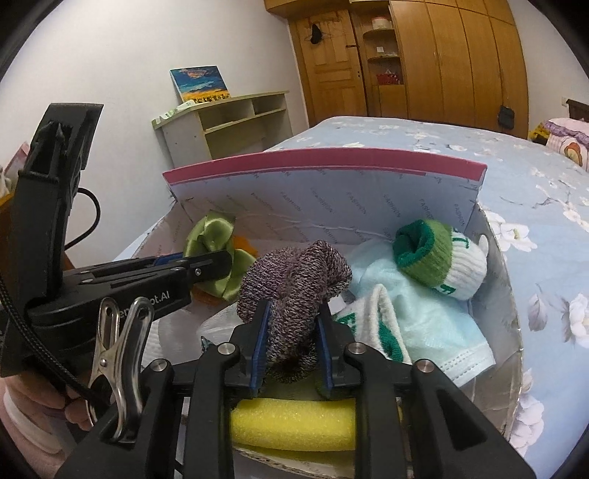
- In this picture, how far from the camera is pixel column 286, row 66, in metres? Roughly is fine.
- About 2.24 m
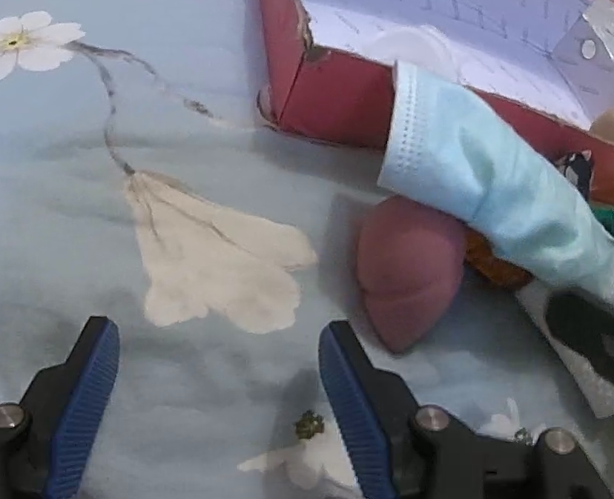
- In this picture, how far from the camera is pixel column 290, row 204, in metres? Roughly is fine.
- About 0.17 m
